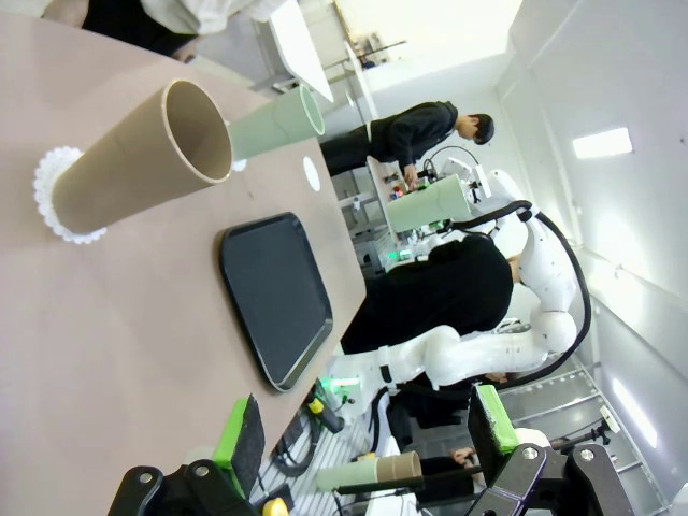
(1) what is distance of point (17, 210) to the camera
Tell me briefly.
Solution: It's roughly 0.24 m from the lens.
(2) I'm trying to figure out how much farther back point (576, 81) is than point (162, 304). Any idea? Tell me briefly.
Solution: 2.39 m behind.
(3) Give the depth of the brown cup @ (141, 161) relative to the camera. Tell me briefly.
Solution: Approximately 0.24 m.
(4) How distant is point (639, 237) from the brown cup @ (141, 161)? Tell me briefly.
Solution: I get 3.48 m.
